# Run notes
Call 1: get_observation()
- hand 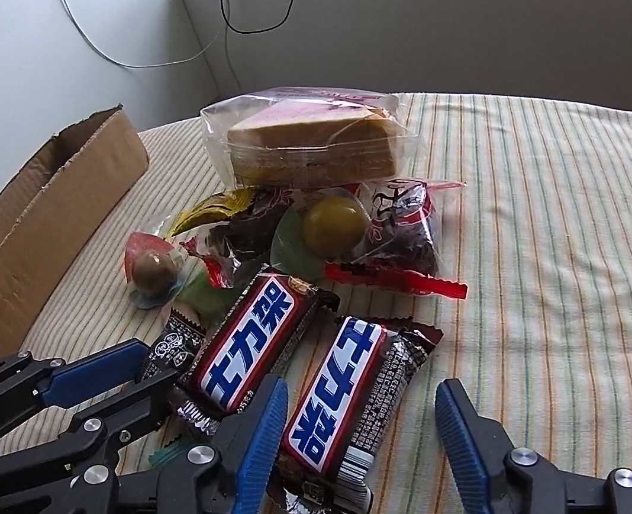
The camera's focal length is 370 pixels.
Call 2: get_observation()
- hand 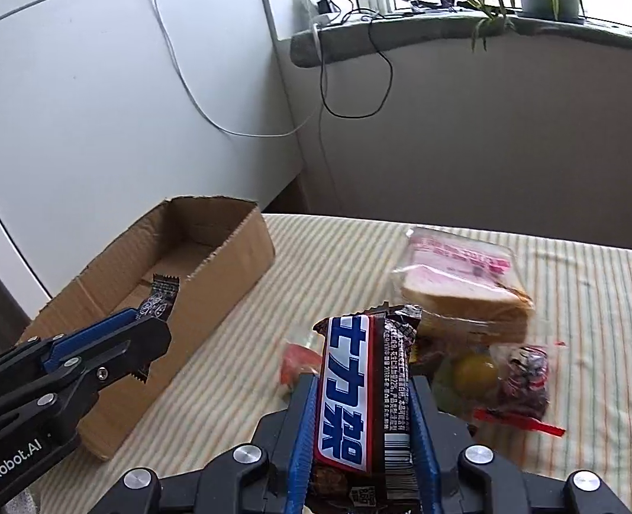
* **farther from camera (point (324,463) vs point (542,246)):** point (542,246)
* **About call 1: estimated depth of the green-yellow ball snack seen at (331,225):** 0.161 m
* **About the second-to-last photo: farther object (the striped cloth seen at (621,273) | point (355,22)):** point (355,22)
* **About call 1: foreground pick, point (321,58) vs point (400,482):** point (400,482)
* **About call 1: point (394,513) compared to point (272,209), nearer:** point (394,513)
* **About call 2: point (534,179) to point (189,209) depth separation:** 0.194 m
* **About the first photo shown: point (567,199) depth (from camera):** 0.164 m
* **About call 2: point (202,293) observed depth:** 0.281 m
